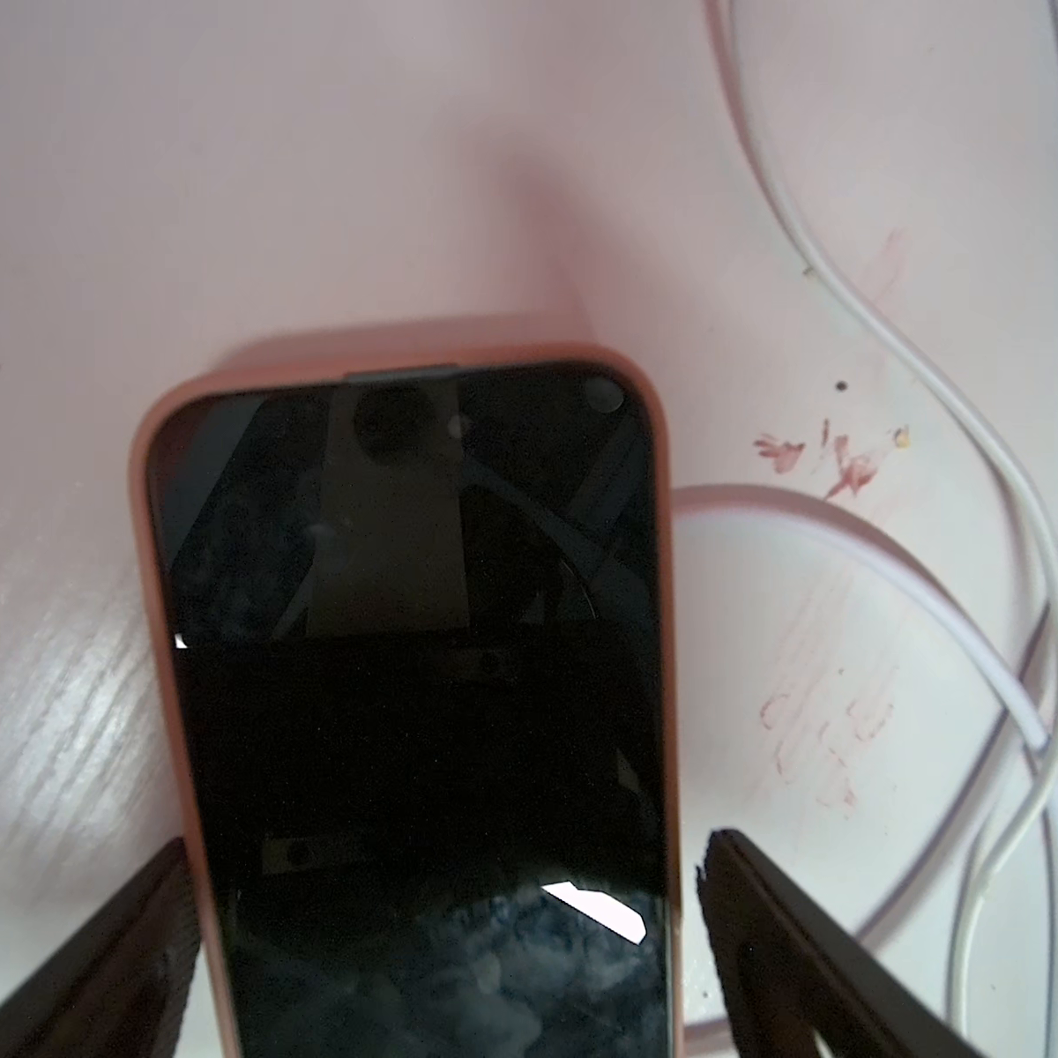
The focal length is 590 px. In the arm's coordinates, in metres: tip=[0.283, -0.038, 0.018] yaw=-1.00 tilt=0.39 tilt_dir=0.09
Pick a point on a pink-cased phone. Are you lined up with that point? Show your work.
Pink-cased phone: pixel (294, 368)
Where the gripper would land: (455, 861)
Gap right in the picture ~ -0.023 m
Gap up in the picture ~ 0.072 m
Picture right, in the arm's axes = (cos(yaw), sin(yaw)) = (cos(-1.00), sin(-1.00)) = (0.540, -0.841)
Picture up, in the arm's axes = (-sin(yaw), cos(yaw)) = (0.841, 0.540)
Move = gap right * picture right + gap up * picture up = -0.023 * (0.540, -0.841) + 0.072 * (0.841, 0.540) = (0.048, 0.058) m
New position = tip + move = (0.283, -0.038) + (0.048, 0.058) = (0.331, 0.020) m
Distance to move = sqrt(0.048**2 + 0.058**2) = 0.075 m
Lined up (within 0.02 m)? 0.075 >= 0.02, so no
